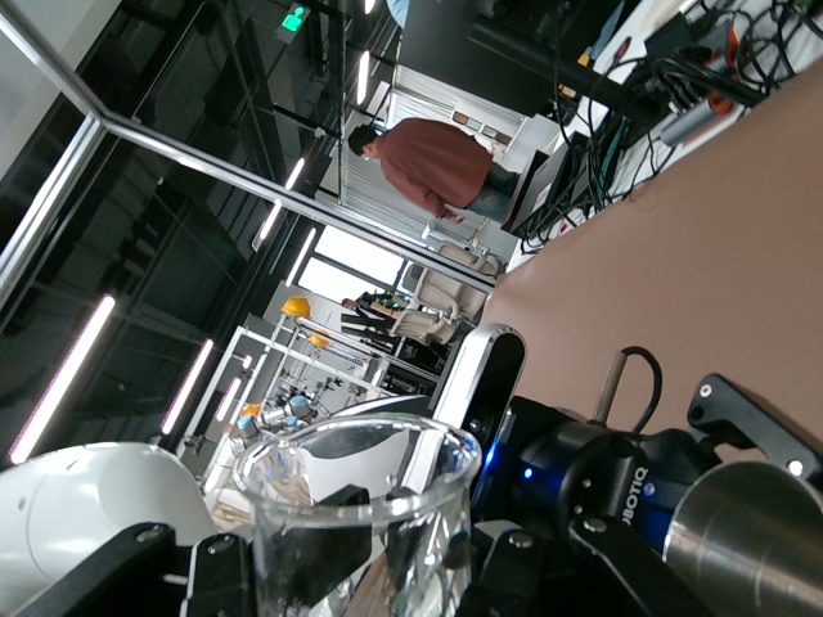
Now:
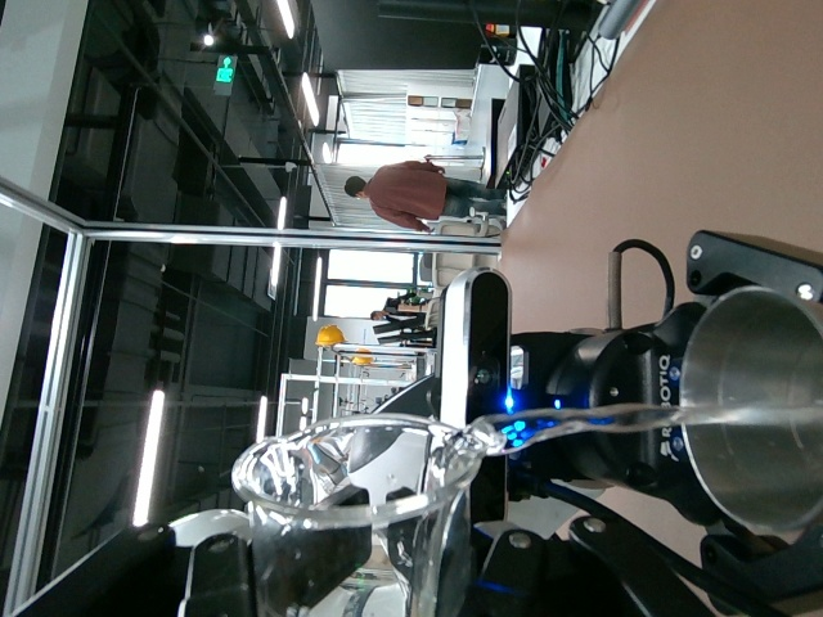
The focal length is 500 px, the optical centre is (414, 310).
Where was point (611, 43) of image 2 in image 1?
[666, 148]
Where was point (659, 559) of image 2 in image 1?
on the gripper
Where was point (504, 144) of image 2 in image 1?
[533, 197]
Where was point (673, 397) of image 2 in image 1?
[638, 508]
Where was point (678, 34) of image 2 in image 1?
[731, 168]
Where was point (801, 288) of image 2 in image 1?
[793, 463]
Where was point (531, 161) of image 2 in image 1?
[553, 222]
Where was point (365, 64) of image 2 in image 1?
[436, 74]
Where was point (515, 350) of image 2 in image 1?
[508, 410]
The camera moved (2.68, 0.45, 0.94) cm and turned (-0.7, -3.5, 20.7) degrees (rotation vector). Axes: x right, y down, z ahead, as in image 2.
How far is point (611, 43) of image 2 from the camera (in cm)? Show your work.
Same point in image 1: (666, 148)
Lens distortion: small
With the camera's turn undone = (666, 148) rotated by (0.7, 3.5, -20.7) degrees = (628, 49)
Parallax in x = 628 - 611 = 17 px
Pixels from centre = 628 - 414 = 214 px
Depth = (focal length * move right - pixels from centre * move ahead) / parallax = (500 * 2.68 - 214 * 0.94) / 17 = (1340 - 201.16) / 17 = 1138.84 / 17 = 67.0 cm
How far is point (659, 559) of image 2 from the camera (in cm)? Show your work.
Same point in image 1: it moves with the camera, so can't triangulate
Estimated depth ~ 9.2 cm
